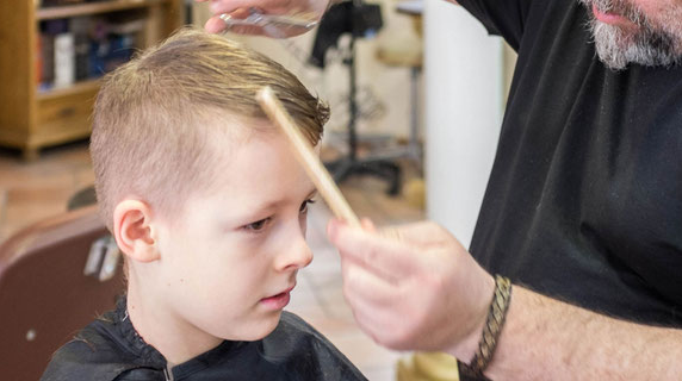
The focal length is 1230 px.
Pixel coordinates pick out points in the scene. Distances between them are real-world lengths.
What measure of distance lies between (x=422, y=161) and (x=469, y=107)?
117 inches

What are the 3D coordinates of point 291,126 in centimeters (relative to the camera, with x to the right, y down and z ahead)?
(-4, -5, 102)

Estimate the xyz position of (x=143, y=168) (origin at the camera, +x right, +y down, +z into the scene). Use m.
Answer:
(-0.19, -0.02, 1.22)

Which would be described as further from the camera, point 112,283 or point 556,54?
point 112,283

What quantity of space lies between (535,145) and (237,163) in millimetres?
426

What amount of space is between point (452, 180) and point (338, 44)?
8.08ft

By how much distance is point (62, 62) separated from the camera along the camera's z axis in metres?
6.14

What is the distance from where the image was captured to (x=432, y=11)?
3042 millimetres

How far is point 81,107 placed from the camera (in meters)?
6.21

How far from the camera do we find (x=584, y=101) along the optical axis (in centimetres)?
139

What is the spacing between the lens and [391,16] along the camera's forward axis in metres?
6.09

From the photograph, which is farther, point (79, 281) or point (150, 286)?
point (79, 281)

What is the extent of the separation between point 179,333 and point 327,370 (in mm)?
216

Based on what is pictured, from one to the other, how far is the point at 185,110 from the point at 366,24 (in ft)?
13.4

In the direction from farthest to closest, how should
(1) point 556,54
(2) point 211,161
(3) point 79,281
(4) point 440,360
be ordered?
1. (4) point 440,360
2. (3) point 79,281
3. (1) point 556,54
4. (2) point 211,161

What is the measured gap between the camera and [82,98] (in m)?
6.21

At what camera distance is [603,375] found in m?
1.08

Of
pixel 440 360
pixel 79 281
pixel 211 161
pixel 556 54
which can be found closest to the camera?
pixel 211 161

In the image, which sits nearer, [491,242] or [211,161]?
[211,161]

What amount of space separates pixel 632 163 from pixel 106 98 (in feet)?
1.81

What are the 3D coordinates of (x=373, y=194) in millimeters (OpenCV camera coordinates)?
(149, 19, 5562)

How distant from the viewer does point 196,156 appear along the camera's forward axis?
3.88 ft

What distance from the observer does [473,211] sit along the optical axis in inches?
121
